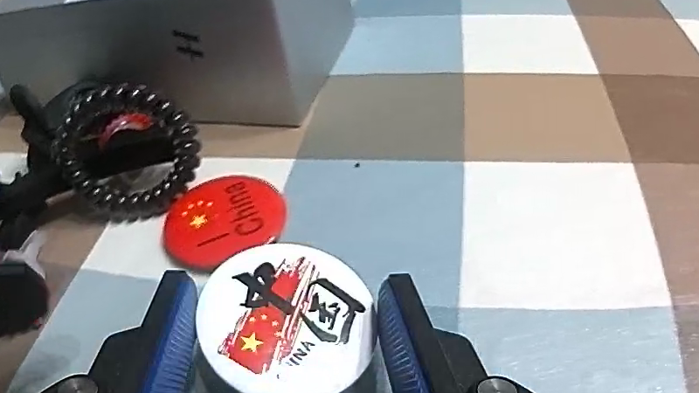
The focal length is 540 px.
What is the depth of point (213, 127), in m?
0.235
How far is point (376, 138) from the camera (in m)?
0.207
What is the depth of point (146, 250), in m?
0.181
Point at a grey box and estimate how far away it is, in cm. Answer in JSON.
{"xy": [234, 20], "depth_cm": 19.7}
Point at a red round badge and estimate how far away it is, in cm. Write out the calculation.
Position in the image: (224, 217)
Edge pixels: (164, 245), (279, 192)
Size in pixels = √((279 − 164)² + (245 − 192)²) = 127 px
Real size ≈ 4.2 cm
Depth = focal length × real size / size in pixels = 540 × 4.2 / 127 = 17.9 cm
